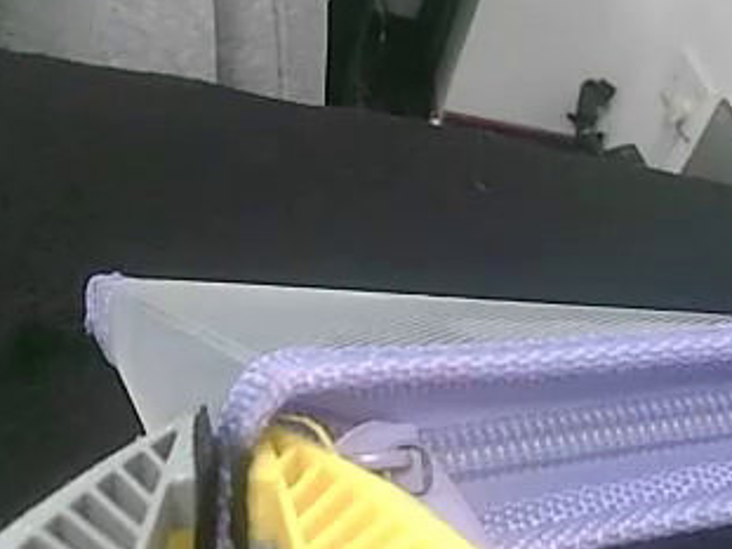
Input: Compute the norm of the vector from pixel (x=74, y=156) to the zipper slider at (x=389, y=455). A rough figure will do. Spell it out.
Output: two hundred eighty-eight millimetres
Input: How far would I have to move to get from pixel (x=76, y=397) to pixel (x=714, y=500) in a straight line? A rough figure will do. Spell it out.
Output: one hundred ninety-six millimetres
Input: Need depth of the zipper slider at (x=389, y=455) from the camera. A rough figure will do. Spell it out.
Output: one hundred forty-seven millimetres
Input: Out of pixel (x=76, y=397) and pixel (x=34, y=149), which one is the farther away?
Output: pixel (x=34, y=149)
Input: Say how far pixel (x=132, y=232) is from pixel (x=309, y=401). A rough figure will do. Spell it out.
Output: two hundred forty-seven millimetres
